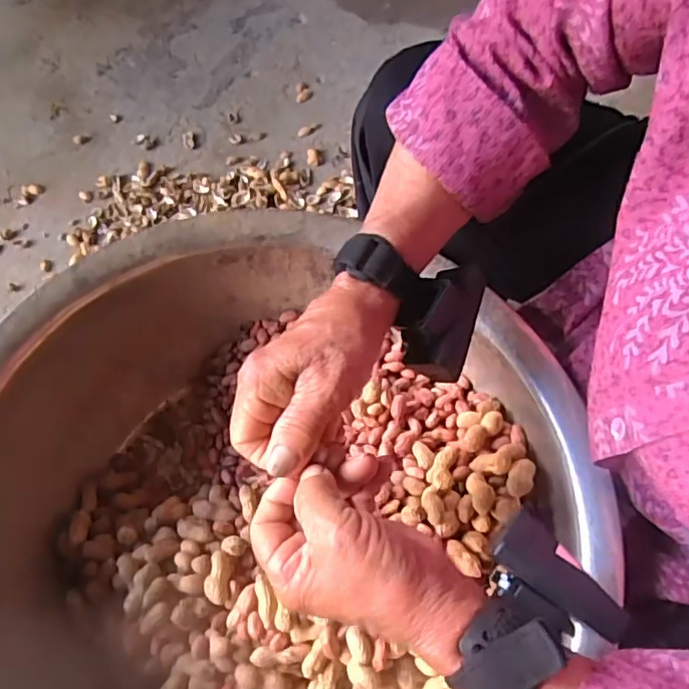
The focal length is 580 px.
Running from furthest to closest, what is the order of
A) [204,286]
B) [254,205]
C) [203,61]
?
[203,61] → [254,205] → [204,286]

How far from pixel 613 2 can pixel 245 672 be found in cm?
42.8

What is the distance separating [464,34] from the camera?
13.38 inches

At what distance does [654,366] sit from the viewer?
11.70 inches

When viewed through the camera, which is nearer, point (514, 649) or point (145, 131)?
point (514, 649)

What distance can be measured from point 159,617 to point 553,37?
0.421 meters

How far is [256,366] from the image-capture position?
306 millimetres

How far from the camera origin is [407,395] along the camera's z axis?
18.38 inches

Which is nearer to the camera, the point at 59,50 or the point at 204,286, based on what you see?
the point at 204,286

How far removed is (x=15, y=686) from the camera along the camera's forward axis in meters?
0.363

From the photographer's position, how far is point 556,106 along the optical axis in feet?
1.122

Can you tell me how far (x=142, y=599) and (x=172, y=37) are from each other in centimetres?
84.1

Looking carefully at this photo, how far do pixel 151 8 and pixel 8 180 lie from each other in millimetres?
350

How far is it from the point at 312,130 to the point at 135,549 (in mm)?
640

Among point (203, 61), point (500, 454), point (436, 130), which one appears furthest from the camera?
point (203, 61)

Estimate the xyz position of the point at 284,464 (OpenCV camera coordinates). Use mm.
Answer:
(-32, 64, 294)

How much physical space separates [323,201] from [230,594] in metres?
0.565

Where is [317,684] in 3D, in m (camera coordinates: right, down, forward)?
(-0.019, 0.225, 0.361)

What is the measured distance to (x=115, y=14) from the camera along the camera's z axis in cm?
94.2

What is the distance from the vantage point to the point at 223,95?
0.881 m

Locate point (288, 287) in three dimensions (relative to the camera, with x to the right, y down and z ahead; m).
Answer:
(-0.050, -0.045, 0.494)

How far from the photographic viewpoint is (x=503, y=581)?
0.936 ft
